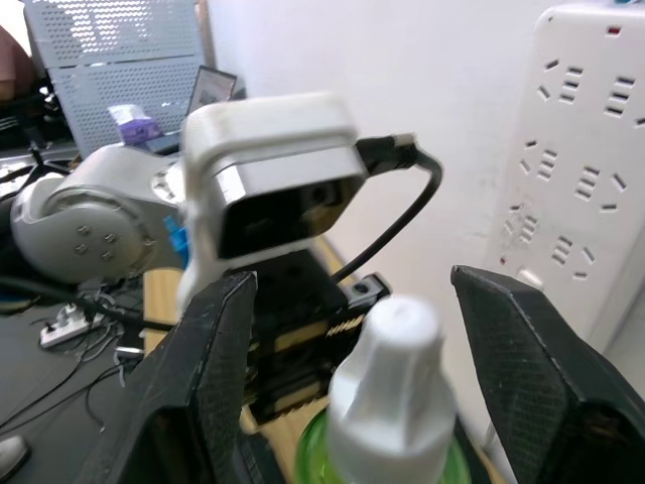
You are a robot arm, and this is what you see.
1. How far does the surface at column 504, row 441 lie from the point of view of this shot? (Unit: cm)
7.8
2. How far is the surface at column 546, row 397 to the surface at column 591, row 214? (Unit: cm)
16.2
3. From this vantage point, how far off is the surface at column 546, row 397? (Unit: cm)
6.5
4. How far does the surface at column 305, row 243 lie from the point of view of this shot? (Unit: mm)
155
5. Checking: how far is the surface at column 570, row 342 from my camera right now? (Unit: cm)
6.7
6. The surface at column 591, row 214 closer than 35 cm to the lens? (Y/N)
Y
